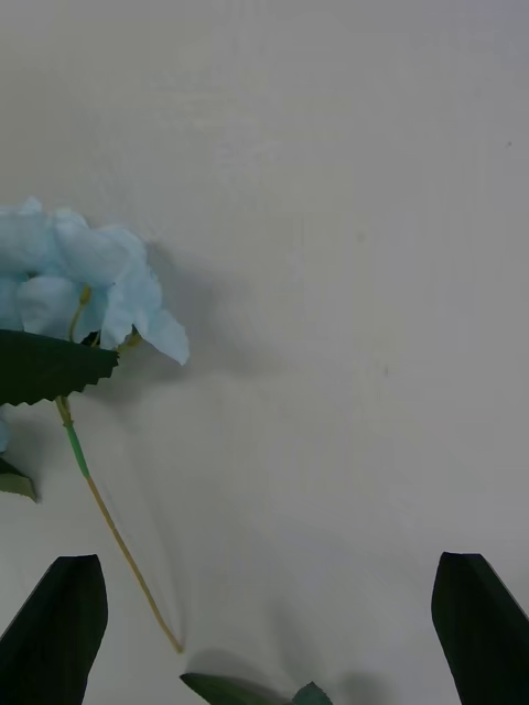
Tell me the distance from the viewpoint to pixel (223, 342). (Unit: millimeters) 234 mm or so.
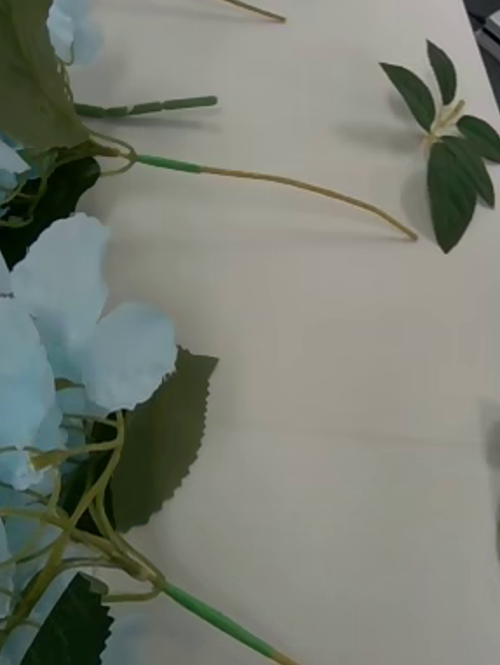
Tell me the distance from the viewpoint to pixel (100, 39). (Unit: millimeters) 367 mm or so.
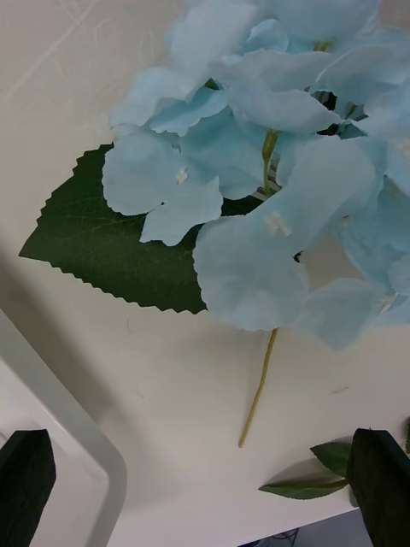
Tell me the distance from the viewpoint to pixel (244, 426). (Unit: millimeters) 261 mm or so.
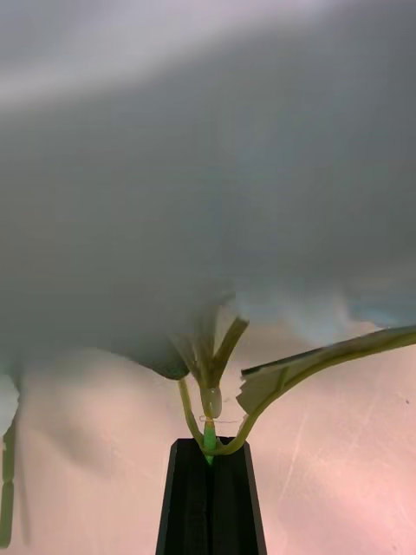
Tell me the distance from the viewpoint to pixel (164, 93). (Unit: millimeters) 154 mm or so.
